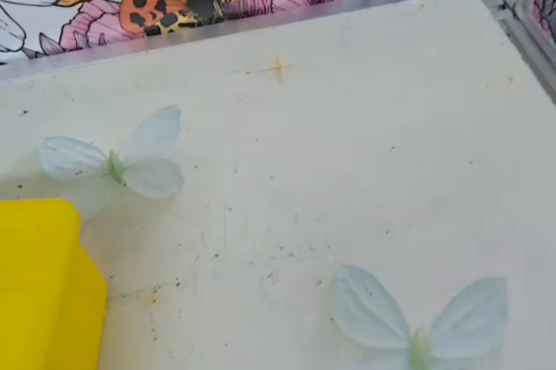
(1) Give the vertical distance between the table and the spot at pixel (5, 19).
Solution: 2.7 centimeters
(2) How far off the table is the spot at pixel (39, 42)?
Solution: 0.0 centimeters
